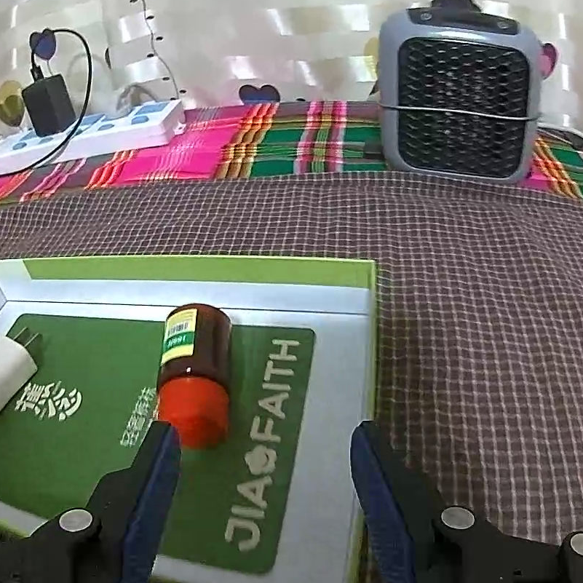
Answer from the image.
If this photo were mirrored by mistake, on which side of the grey fan heater would the jar appear, right or left? Right
If a robot misplaced the grey fan heater onto the jar's location, which direction in the image fixes it, right or left? Right
Cropping in from just one edge, from which edge, bottom or top, would the jar survive longer than the grey fan heater? Top
If a ripple spread out evenly in all directions from the camera, which object would it pass first, the jar or the grey fan heater? The jar
